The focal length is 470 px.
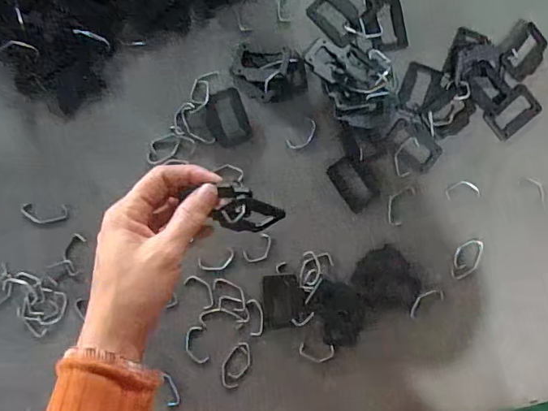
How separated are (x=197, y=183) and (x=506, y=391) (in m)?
0.370

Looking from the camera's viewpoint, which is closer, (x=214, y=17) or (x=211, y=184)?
(x=211, y=184)

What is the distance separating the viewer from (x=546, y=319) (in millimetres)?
463

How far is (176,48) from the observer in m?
0.448

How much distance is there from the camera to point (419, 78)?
45.3cm

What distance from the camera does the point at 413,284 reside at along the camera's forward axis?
17.71 inches

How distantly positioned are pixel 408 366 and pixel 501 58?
30.7 centimetres

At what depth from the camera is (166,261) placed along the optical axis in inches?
11.28

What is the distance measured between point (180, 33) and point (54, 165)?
17.4cm

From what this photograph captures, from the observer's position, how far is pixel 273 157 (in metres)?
0.450

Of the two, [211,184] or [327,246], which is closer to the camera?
[211,184]

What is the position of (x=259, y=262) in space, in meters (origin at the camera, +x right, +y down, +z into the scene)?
(-0.014, 0.055, 0.447)

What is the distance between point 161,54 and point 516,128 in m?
0.350

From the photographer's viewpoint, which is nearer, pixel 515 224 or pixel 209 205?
pixel 209 205

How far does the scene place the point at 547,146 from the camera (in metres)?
0.457

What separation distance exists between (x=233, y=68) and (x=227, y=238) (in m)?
0.161

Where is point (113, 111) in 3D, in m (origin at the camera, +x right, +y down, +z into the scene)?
(-0.154, -0.090, 0.450)

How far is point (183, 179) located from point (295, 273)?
0.576ft

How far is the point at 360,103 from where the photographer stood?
0.436 m

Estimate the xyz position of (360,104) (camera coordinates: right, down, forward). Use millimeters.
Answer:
(81, -94, 436)

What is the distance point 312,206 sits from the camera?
44.8 cm
